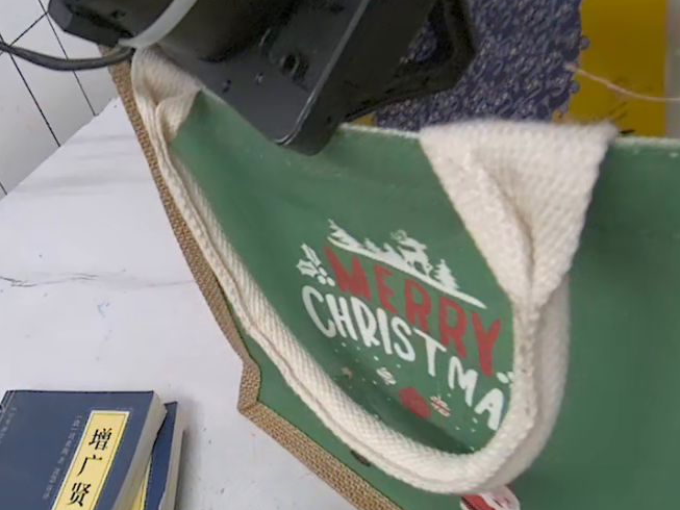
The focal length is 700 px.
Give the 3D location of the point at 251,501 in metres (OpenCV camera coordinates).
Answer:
(-0.049, 0.130, 0.392)

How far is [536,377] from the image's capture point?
19.3 cm

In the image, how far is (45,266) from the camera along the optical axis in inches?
23.26

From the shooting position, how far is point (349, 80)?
0.629 feet

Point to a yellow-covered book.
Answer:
(540, 2)

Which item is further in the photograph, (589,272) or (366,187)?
(366,187)

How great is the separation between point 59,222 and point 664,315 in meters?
0.558

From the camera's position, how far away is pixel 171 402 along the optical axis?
0.425 meters

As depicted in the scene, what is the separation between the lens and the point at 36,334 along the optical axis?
0.532 meters

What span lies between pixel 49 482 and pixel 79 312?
0.595 feet

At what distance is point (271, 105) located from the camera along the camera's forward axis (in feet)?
0.642

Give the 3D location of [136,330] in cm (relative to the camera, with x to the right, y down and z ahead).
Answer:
(-15.0, 5.0, 50.9)

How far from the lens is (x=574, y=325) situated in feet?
0.657

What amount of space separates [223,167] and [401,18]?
0.092 m

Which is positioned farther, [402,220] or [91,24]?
[402,220]

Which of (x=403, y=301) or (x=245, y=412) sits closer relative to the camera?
(x=403, y=301)

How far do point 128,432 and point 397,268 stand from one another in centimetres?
23.2

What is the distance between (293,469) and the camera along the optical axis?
1.320 feet
